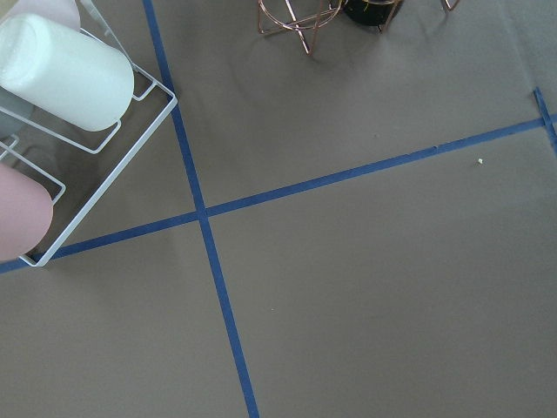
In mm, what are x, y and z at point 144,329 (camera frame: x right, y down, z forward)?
(-136, 120, 409)

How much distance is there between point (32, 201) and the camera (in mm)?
339

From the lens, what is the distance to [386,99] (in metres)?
0.451

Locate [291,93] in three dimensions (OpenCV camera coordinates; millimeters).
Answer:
(13, -130, 447)

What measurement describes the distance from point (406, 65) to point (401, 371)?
0.332 metres

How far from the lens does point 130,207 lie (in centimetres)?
42.5

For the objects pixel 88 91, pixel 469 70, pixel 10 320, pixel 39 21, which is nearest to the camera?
pixel 39 21

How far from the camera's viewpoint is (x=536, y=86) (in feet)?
1.511

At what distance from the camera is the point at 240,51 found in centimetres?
45.1

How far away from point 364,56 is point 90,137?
1.027 ft

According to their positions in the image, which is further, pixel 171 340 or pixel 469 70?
pixel 469 70

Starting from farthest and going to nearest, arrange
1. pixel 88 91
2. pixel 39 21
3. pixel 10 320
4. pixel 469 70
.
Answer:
pixel 469 70 > pixel 10 320 > pixel 88 91 > pixel 39 21

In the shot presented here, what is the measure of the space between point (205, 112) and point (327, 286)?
22.8 centimetres

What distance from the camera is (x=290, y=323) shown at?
417 mm

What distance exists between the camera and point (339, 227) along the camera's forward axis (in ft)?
1.414

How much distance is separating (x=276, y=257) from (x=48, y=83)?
0.254m

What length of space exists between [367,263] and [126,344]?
0.260m

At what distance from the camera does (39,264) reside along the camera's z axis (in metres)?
0.406

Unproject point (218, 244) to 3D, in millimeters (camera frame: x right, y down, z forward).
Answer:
(-63, 34, 424)

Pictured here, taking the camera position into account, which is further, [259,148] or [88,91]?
[259,148]

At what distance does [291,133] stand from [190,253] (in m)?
0.169

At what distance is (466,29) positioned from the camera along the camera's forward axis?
46.6cm

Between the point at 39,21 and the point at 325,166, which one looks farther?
the point at 325,166
